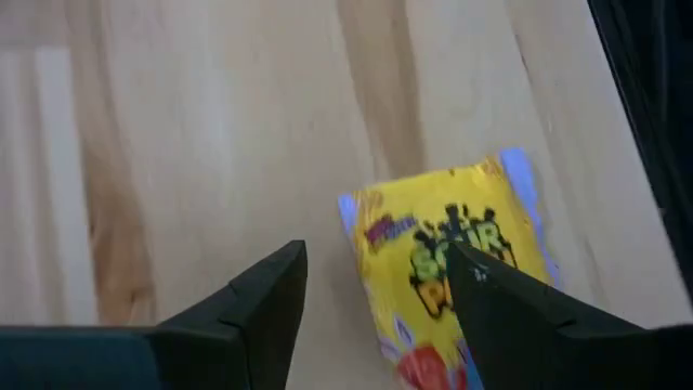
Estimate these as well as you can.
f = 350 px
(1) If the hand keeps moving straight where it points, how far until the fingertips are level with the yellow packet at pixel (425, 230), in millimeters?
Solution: 19mm
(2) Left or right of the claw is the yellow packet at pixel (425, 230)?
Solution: Right
